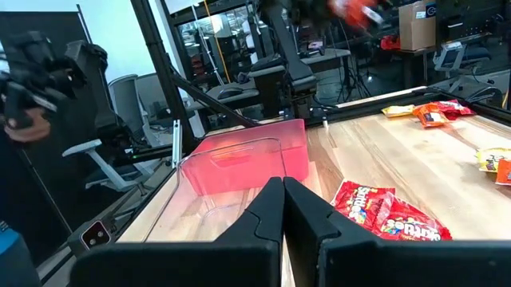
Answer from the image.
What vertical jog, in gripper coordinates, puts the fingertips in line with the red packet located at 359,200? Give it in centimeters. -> down: 13 cm
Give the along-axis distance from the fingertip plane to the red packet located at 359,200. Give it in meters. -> 0.19 m
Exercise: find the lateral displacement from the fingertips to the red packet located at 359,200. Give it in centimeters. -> right: 12 cm
